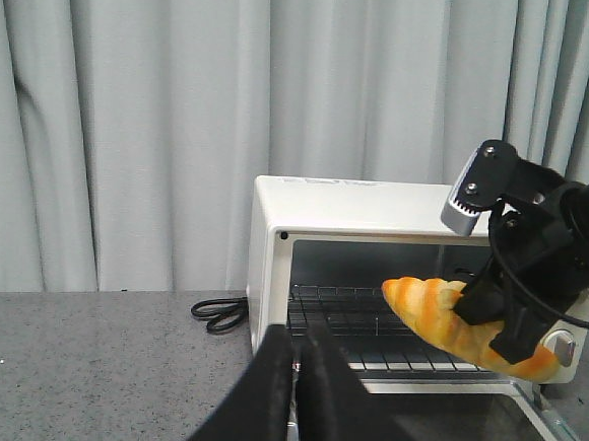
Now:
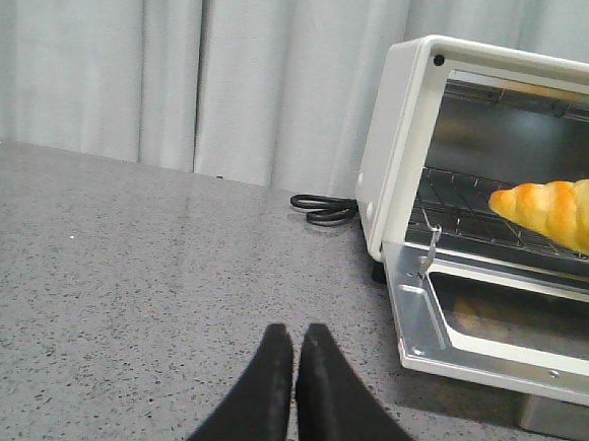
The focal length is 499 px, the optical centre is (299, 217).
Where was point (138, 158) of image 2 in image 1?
[43, 286]
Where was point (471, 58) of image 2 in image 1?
[307, 234]
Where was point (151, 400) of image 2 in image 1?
out of view
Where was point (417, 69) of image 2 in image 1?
[269, 246]
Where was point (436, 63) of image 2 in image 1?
[282, 237]
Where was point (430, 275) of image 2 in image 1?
hidden
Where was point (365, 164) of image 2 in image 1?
[249, 276]
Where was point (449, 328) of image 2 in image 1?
out of view
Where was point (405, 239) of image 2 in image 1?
hidden
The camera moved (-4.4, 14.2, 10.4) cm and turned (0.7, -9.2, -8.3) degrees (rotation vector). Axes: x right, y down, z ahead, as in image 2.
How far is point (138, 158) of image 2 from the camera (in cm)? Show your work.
Same point in image 1: (43, 286)
Lens distortion: small
Corrected for the turn = (43, 286) rotated by (-0.7, 9.2, 8.3) degrees = (130, 258)
Disparity in y = 258 − 158 = 100 px
Pixels from centre = 258 − 217 = 41 px
Depth = (focal length × move down − pixels from centre × move ahead) / disparity = (499 × 14.2 − 41 × 10.4) / 100 = (7085.8 − 426.4) / 100 = 6659.4 / 100 = 66.6 cm
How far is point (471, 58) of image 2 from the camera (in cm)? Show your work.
Same point in image 1: (307, 234)
Lens distortion: small
Corrected for the turn = (307, 234) rotated by (-0.7, 9.2, 8.3) degrees = (385, 247)
Disparity in y = 247 − 58 = 189 px
Pixels from centre = 247 − 217 = 30 px
Depth = (focal length × move down − pixels from centre × move ahead) / disparity = (499 × 14.2 − 30 × 10.4) / 189 = (7085.8 − 312) / 189 = 6773.8 / 189 = 35.8 cm
